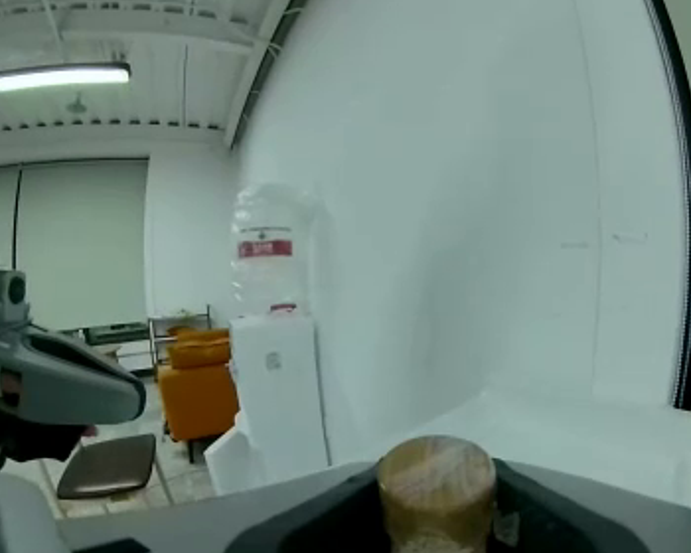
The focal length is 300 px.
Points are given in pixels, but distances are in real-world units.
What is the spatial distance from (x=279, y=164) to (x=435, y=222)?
1.397 metres

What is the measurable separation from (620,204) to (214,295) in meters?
4.065

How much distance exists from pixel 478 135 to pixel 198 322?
389.5cm

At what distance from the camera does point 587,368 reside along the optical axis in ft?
0.916

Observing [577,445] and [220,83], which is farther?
[220,83]

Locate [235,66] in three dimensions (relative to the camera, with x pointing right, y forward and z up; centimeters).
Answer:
(-110.1, 258.2, 191.9)

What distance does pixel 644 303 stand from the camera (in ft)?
0.726

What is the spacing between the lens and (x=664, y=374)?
0.192 m

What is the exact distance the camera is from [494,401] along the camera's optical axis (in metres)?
0.369

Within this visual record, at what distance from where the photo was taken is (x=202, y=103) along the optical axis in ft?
10.528

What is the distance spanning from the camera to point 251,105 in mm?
3027

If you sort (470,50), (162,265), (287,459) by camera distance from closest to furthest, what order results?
(470,50) → (287,459) → (162,265)

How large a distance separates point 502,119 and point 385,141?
0.355 m

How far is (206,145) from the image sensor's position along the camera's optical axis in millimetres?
3840

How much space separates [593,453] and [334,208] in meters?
0.924

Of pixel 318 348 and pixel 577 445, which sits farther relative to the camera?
pixel 318 348

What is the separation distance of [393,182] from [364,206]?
0.142m

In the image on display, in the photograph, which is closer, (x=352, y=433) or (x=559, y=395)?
(x=559, y=395)

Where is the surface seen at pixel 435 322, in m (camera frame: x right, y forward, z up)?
(0.170, 0.550, -0.089)

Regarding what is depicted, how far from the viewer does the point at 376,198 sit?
75.7 cm

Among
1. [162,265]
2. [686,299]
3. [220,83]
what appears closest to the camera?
[686,299]

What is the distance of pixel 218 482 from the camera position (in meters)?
1.011

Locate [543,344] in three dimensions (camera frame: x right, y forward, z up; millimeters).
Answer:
(269, 341, -92)
